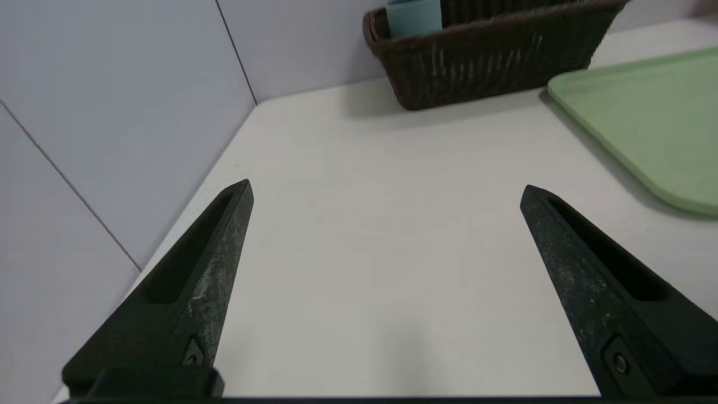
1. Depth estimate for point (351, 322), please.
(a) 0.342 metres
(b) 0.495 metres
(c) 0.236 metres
(c)
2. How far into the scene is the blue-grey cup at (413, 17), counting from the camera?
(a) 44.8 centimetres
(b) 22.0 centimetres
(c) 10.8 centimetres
(a)
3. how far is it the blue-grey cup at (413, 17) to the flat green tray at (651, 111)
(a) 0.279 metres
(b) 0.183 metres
(a)
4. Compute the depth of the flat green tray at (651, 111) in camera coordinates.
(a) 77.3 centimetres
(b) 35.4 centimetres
(b)
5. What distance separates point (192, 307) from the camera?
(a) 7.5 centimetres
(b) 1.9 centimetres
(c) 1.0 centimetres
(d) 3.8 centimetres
(a)
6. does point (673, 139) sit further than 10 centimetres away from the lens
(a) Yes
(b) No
(a)
